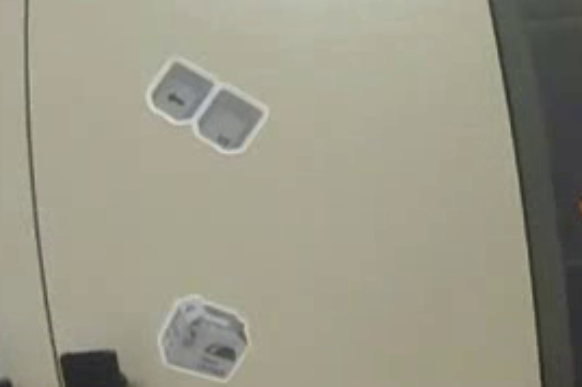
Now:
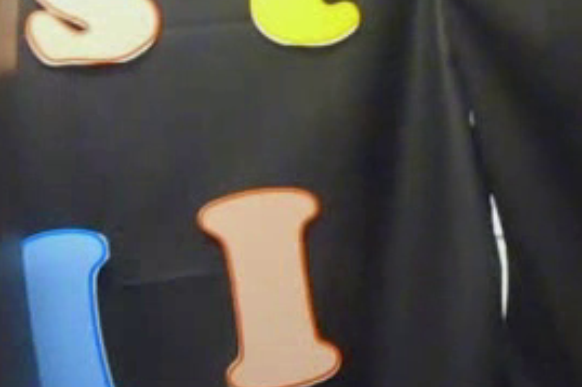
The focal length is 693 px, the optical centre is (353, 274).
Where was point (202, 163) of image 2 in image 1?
[581, 154]
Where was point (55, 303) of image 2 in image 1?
hidden
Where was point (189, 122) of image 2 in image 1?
[563, 113]
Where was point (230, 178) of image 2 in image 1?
out of view
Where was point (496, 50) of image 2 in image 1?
out of view
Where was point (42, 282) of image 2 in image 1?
hidden
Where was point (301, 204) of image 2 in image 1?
out of view
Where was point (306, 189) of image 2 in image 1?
out of view
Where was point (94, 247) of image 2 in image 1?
hidden
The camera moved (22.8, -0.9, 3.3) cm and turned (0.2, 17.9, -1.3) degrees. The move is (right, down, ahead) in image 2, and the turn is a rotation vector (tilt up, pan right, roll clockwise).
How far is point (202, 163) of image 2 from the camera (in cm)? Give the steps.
Same point in image 1: (581, 154)
Lens distortion: too large to triangulate
Depth by eye ≈ 91.5 cm
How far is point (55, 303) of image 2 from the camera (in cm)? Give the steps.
Same point in image 1: hidden, so can't triangulate
Depth by eye ≈ 80.0 cm
